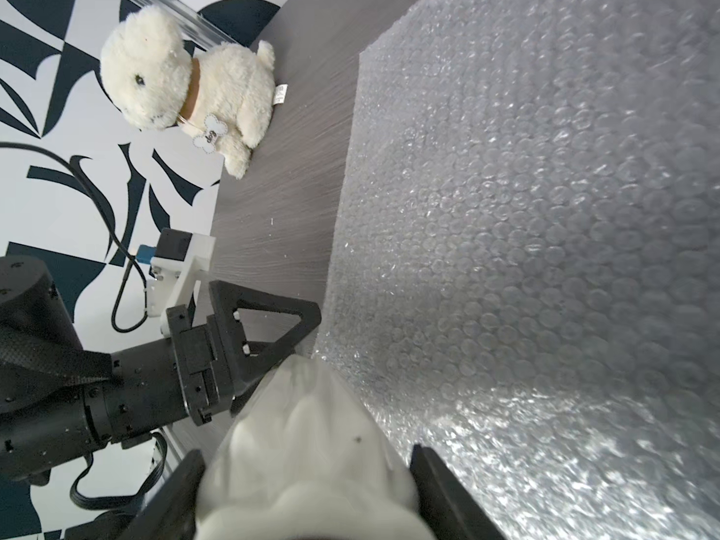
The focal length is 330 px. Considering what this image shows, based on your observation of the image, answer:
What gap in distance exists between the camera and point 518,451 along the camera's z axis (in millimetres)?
180

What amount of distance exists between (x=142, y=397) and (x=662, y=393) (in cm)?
25.9

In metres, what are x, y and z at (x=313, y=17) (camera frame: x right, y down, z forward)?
(-0.069, -0.330, 0.464)

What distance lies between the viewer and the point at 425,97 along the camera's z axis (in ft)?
0.910

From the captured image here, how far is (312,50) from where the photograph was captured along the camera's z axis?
0.446m

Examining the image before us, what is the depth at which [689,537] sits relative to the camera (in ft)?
0.452

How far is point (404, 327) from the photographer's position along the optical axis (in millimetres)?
245

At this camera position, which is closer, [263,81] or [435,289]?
[435,289]

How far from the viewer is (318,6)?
45.8 cm

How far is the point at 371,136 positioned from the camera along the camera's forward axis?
1.039 feet

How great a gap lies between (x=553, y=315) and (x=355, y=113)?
0.845ft

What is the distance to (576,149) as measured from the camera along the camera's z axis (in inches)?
7.54

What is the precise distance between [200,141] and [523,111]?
0.432 metres

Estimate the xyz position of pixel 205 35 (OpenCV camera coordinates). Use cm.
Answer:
(-32.9, -46.3, 66.5)

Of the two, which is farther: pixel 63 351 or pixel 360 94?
pixel 360 94

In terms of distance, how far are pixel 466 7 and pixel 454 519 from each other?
0.308m

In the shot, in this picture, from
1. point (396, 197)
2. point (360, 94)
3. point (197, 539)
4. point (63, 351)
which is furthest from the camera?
point (360, 94)

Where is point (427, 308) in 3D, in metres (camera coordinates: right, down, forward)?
(0.044, 0.025, 0.234)

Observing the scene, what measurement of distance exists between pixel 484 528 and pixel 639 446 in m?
0.122

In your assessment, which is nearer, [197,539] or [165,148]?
[197,539]

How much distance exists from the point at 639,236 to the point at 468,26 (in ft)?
0.610

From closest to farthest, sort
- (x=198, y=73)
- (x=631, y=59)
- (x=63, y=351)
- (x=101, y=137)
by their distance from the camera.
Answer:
(x=63, y=351), (x=631, y=59), (x=198, y=73), (x=101, y=137)

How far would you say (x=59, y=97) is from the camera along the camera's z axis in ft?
1.614
